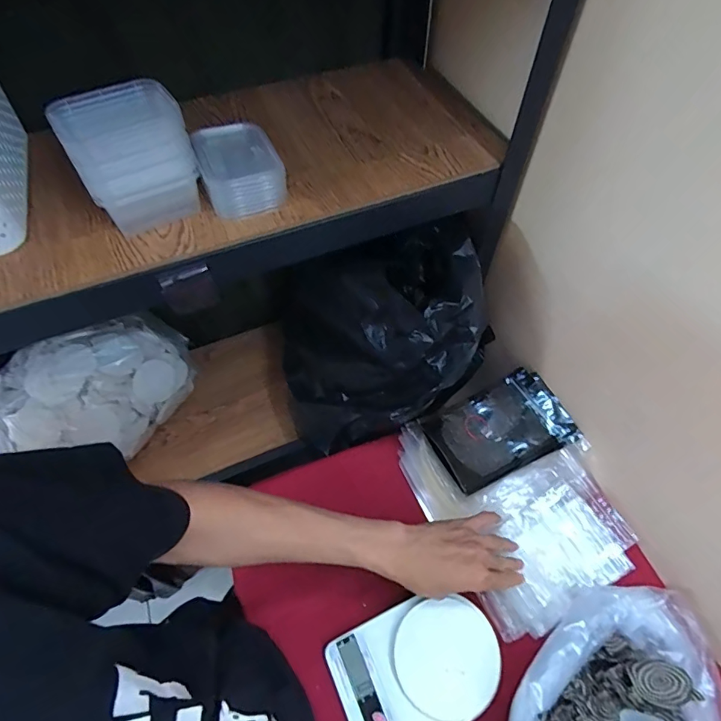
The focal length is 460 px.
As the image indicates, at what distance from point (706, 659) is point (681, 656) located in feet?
0.108

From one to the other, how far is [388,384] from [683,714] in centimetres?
47.8

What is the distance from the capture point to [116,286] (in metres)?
0.459

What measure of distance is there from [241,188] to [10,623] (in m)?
0.400

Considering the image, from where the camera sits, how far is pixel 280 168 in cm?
48.4

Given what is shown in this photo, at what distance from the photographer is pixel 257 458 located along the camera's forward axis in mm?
918

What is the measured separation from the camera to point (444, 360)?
0.583 meters

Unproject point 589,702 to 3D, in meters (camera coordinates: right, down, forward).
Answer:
(0.242, 0.361, 0.482)

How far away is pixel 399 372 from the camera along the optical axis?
60.1 centimetres

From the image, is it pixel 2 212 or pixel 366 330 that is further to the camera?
pixel 366 330

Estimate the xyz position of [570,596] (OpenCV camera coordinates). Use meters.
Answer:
(0.257, 0.289, 0.558)

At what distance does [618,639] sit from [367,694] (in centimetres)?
28.2

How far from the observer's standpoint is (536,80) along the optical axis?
478 millimetres

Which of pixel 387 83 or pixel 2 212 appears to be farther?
pixel 387 83

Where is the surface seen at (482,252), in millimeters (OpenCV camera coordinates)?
(177, -156, 660)

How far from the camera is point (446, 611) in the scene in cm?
52.3

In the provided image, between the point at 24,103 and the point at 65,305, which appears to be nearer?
the point at 65,305

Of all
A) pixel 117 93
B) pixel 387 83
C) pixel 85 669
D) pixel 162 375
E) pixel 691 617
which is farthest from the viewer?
pixel 162 375

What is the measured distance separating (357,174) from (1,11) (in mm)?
356

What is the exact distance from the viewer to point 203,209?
0.501 m

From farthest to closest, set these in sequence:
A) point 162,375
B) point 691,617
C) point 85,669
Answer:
point 162,375 > point 691,617 > point 85,669

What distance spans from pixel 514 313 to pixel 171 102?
54.8 cm

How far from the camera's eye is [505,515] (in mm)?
608
